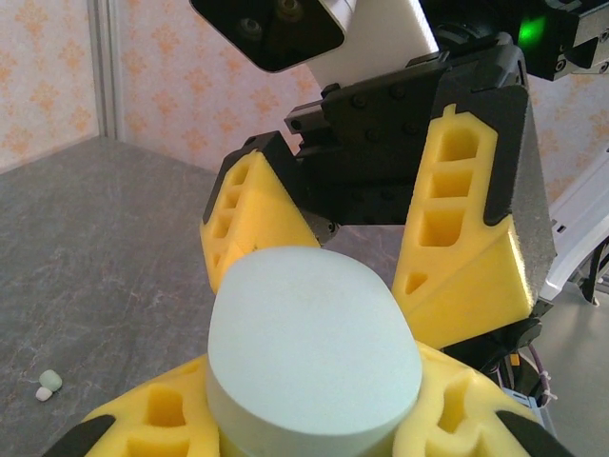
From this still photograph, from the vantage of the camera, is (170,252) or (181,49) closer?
(170,252)

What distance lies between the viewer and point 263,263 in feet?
0.290

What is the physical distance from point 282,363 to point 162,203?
0.626 meters

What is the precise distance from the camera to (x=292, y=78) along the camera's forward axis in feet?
2.250

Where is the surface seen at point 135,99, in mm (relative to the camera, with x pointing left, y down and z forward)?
(350, -277, 792)

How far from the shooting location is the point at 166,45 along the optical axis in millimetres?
717

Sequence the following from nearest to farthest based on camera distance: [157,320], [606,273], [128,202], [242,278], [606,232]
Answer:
[242,278]
[606,232]
[157,320]
[128,202]
[606,273]

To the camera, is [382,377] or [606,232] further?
[606,232]

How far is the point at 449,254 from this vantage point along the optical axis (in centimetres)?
8.7

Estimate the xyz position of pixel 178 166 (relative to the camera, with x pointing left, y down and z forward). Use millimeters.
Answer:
(246, -128, 758)

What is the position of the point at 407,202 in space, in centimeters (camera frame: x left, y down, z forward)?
(-4.7, -1.2, 16.3)

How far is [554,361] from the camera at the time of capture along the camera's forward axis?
0.529 m

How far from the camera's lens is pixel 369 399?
0.198 feet

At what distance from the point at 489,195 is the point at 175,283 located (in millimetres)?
467

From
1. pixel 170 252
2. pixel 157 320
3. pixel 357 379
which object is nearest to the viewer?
pixel 357 379

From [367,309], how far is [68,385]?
390 mm

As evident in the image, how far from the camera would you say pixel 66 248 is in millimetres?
506

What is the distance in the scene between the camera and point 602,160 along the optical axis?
0.373 meters

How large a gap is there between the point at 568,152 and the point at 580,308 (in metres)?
0.271

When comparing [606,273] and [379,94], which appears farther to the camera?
[606,273]

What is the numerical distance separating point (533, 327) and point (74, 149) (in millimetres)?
810

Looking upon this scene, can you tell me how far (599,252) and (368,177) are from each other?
639 mm

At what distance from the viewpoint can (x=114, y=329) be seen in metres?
0.418
